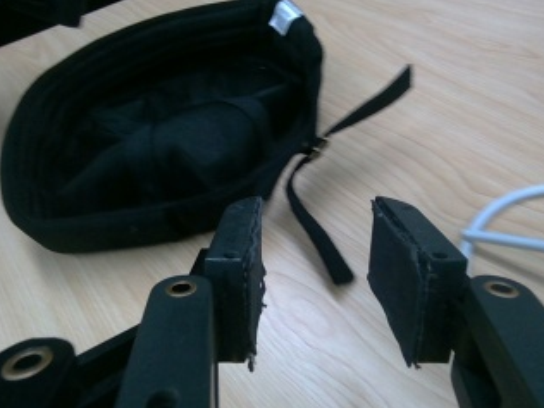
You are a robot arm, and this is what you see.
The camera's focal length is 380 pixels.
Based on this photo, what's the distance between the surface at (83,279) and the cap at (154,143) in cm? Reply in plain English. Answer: I'd say 8.1 centimetres.
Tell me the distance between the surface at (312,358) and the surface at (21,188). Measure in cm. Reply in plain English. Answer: Roughly 18.4 centimetres in a straight line.
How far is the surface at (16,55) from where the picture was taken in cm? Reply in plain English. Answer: I'd estimate 38.8 centimetres.
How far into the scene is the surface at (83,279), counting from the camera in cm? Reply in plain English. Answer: 20.1 centimetres, roughly.
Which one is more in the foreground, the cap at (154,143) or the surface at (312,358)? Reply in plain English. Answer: The surface at (312,358), it seems.
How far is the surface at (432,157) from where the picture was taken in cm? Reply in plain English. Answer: Maybe 22.7 centimetres.
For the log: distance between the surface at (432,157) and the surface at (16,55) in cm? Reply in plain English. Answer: Around 41.3 centimetres, point to point.
